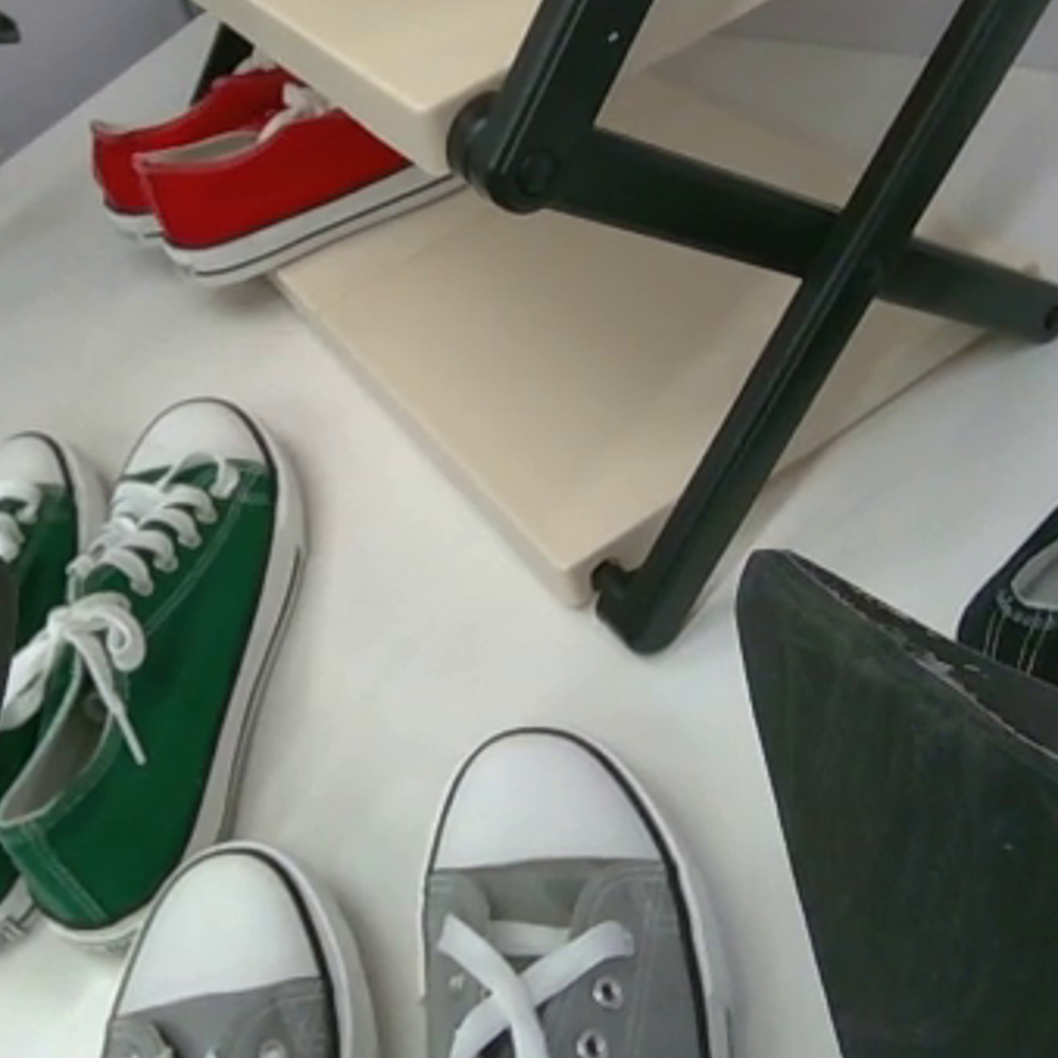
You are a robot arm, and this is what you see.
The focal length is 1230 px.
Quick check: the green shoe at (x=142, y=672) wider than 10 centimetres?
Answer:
No
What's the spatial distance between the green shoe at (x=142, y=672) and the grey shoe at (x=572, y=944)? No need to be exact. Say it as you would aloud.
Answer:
Nineteen centimetres
